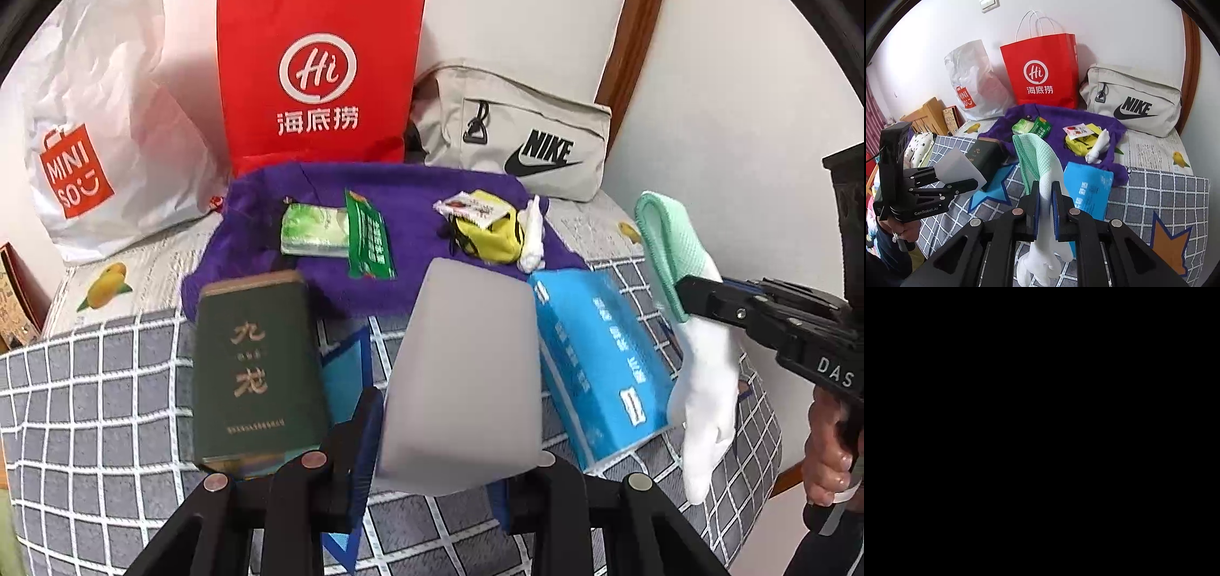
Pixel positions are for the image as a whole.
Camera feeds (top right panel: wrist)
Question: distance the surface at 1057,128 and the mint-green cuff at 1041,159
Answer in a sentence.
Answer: The direct distance between the surface at 1057,128 and the mint-green cuff at 1041,159 works out to 29.9cm.

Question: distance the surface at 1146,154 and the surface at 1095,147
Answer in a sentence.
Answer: The direct distance between the surface at 1146,154 and the surface at 1095,147 works out to 16.0cm.

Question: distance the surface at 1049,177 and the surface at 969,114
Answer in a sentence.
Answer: The direct distance between the surface at 1049,177 and the surface at 969,114 works out to 56.2cm.

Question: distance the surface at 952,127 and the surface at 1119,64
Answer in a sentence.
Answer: The direct distance between the surface at 952,127 and the surface at 1119,64 works out to 106.6cm.

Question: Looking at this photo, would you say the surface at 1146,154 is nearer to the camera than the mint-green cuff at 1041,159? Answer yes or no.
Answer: No

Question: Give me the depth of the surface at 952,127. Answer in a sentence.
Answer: The distance between the lens and the surface at 952,127 is 81.8cm.

